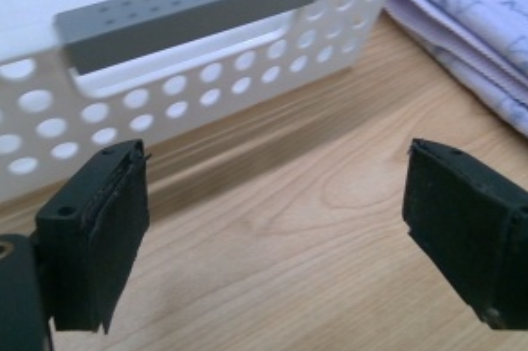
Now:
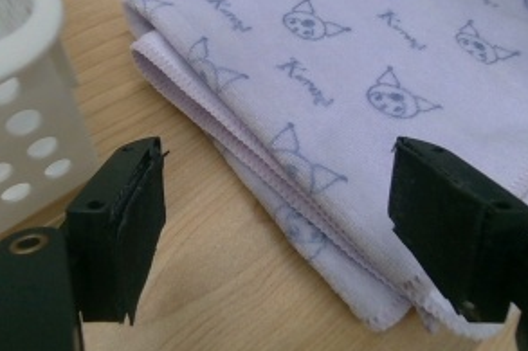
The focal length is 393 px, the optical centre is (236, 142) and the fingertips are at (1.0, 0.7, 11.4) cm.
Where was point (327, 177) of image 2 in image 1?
out of view
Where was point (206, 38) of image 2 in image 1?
out of view
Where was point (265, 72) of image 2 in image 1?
[492, 4]
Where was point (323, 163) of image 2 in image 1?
out of view
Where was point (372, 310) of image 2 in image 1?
out of view
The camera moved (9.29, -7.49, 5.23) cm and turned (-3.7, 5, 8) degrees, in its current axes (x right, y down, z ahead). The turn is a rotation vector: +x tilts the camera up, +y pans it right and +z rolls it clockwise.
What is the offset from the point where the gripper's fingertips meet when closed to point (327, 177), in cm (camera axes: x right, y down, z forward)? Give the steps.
In image 1: out of view, so can't triangulate
Depth ≈ 13.2 cm
Right of the camera = (x - centre x) * depth / focal length = (327 - 236) * 13.2 / 393 = 3.1 cm
Down from the camera = (y - centre y) * depth / focal length = (177 - 142) * 13.2 / 393 = 1.2 cm
Offset = (right, down, depth) - fingertips = (3.1, 1.2, 13.2) - (1.0, 0.7, 11.4) = (2.1, 0.5, 1.8) cm
Between the fingers? no
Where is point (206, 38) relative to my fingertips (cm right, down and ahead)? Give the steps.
In image 1: out of view, so can't triangulate
Depth ≈ 16.2 cm
Right of the camera = (x - centre x) * depth / focal length = (206 - 236) * 16.2 / 393 = -1.2 cm
Down from the camera = (y - centre y) * depth / focal length = (38 - 142) * 16.2 / 393 = -4.3 cm
Offset = (right, down, depth) - fingertips = (-1.2, -4.3, 16.2) - (1.0, 0.7, 11.4) = (-2.2, -5.0, 4.8) cm
Between the fingers? no
